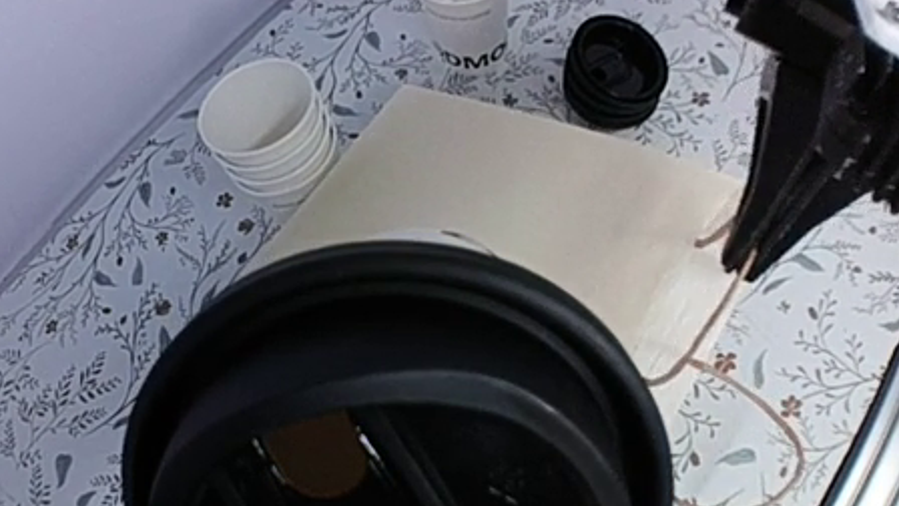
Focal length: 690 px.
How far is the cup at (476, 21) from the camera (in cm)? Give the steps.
Actual size ≈ 7.2 cm
Opposite edges: (432, 36), (509, 12)
Size in the image = √((509 - 432)² + (36 - 12)²) = 81 px
Depth = focal length × actual size / size in the image = 690 × 7.2 / 81 = 61.3 cm
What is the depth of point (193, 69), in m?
0.743
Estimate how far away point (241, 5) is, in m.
0.747
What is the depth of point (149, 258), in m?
0.624
